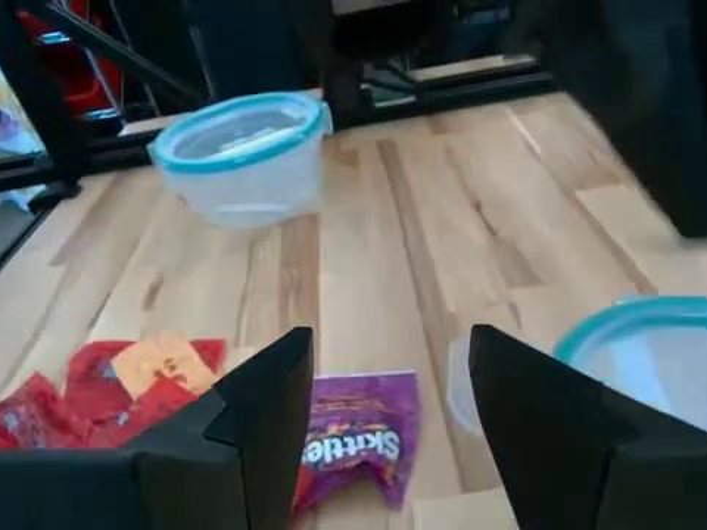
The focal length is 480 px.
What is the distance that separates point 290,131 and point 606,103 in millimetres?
315

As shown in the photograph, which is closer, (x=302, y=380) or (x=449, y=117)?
(x=302, y=380)

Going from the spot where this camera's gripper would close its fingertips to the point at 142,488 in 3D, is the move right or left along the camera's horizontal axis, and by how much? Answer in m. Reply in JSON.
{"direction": "left", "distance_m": 0.025}

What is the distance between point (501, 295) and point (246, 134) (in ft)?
0.95

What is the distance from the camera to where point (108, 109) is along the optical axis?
7.085 feet

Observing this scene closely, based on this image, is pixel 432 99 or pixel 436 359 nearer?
pixel 436 359

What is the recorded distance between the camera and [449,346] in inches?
11.71

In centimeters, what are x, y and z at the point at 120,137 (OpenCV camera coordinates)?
(-31.0, -16.9, 63.0)

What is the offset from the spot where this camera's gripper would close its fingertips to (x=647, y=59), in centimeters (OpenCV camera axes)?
(6.1, -6.8, 0.6)

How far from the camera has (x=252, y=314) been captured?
352 mm

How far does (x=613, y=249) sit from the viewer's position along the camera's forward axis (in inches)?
13.57

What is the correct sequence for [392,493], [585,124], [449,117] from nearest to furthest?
[392,493]
[585,124]
[449,117]

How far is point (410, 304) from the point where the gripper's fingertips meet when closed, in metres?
0.23

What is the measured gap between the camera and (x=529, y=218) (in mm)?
391

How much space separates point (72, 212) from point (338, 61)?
0.50 m

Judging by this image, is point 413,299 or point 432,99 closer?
point 413,299

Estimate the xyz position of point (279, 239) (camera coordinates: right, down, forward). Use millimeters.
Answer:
(-66, -23, 427)

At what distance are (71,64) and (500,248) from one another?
2.31 metres

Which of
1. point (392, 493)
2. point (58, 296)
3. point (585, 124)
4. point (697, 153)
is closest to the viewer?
point (697, 153)

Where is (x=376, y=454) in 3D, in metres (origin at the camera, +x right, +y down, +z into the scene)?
(0.011, 0.091, 0.230)

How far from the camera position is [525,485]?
0.08 meters

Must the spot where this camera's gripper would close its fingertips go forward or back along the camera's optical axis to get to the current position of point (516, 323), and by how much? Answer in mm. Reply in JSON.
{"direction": "forward", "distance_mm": 195}

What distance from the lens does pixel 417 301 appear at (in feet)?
1.10

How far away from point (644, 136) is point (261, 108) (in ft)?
1.38

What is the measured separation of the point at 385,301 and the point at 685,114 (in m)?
0.24

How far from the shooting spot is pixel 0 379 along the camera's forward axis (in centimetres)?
33.8

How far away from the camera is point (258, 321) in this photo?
1.131 feet
